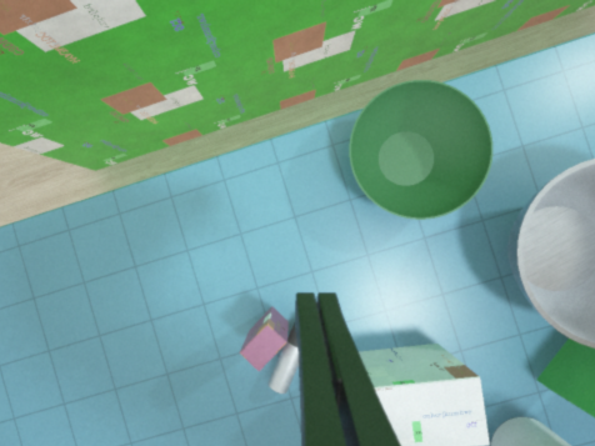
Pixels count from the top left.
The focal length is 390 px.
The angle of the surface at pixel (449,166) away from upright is 44 degrees.
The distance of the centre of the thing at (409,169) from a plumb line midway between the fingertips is 0.127m.
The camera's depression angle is 89 degrees.
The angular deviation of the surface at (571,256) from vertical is 90 degrees.
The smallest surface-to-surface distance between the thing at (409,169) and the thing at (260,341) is 0.121m.
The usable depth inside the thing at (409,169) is 0.038m.
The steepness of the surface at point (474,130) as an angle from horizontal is 59 degrees.
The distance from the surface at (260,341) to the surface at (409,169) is 0.194m.
